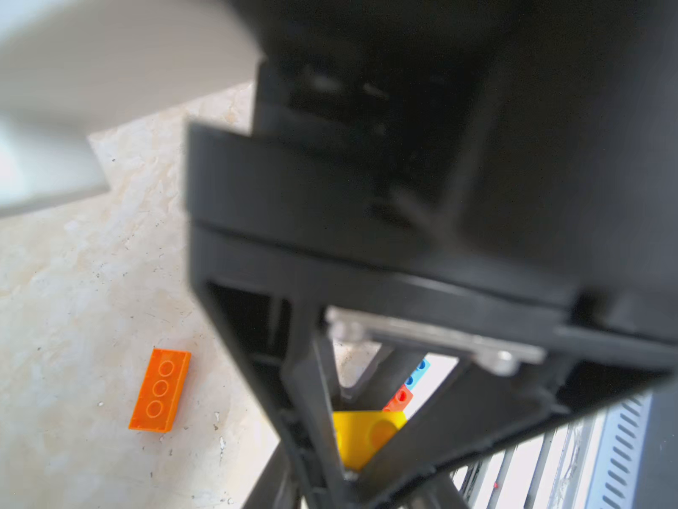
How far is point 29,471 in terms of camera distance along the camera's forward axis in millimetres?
227

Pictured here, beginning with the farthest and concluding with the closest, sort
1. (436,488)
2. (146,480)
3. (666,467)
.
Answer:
(666,467) > (146,480) > (436,488)

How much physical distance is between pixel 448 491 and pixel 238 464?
9.47 inches

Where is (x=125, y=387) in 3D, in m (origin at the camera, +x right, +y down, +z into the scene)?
(-0.192, 0.112, 0.254)

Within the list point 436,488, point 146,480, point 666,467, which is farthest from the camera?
point 666,467

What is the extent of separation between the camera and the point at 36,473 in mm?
227

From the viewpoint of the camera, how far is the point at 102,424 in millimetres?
243

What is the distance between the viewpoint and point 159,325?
0.276 meters

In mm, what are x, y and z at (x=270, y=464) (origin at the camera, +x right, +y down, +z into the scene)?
(-17, 50, 70)

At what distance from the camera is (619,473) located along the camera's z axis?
249 mm

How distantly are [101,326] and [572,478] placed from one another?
46.0 centimetres

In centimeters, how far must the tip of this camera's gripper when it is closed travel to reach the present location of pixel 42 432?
30.4

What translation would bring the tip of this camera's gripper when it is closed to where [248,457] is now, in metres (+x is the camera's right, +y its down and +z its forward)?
(-0.081, 0.109, 0.147)

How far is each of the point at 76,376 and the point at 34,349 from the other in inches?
1.89

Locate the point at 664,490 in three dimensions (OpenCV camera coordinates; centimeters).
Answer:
(30.3, 20.5, 24.5)

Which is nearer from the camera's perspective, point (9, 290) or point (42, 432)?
point (42, 432)

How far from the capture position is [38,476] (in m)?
0.226

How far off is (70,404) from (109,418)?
1.45 inches

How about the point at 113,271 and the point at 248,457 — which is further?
the point at 113,271

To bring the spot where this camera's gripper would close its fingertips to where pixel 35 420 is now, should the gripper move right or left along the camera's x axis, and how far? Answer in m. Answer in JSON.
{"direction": "left", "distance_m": 0.261}

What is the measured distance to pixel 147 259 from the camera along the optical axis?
0.983 ft

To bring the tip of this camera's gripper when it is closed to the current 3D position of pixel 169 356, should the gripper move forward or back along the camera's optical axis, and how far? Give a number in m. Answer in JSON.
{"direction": "forward", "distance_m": 0.163}

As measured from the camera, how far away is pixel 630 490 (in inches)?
9.61

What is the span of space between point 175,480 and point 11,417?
0.150m

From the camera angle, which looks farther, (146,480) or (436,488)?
(146,480)

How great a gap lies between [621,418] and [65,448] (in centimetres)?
51.1

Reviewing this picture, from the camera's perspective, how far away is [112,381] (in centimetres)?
25.5
